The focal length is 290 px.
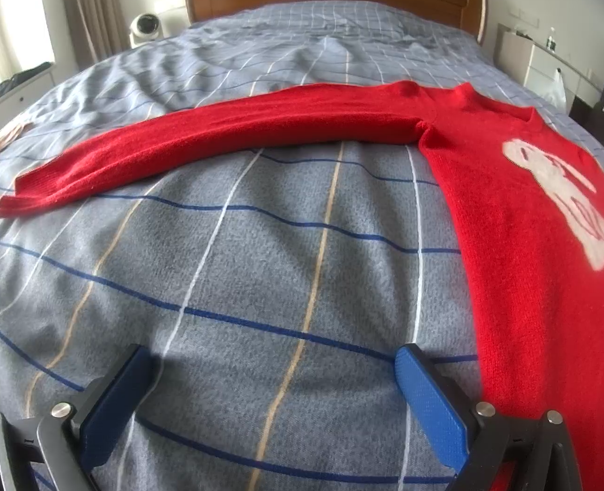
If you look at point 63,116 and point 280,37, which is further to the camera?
point 280,37

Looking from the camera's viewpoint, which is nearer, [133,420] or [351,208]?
[133,420]

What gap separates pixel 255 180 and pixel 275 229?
0.036 metres

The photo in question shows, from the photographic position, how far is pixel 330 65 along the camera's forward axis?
0.347 metres

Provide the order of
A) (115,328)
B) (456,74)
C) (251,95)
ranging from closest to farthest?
(115,328)
(251,95)
(456,74)

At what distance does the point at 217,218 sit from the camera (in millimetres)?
126

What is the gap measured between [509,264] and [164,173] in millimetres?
188

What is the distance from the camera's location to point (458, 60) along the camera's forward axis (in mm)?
752

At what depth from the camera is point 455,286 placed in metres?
0.106

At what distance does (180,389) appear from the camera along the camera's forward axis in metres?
0.078

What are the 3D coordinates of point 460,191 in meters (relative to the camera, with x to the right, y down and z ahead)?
(0.090, -0.031, 0.144)

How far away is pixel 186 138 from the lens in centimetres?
15.1

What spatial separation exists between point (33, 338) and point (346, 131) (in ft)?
0.674

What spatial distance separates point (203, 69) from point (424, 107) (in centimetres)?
29.0

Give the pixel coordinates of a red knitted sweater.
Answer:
(532,260)

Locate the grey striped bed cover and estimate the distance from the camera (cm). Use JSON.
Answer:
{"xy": [251, 260], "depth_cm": 11.2}

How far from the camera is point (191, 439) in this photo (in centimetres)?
6.8

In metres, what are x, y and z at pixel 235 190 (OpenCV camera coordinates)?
(-0.033, -0.028, 0.138)

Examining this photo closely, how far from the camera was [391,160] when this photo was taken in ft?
0.553
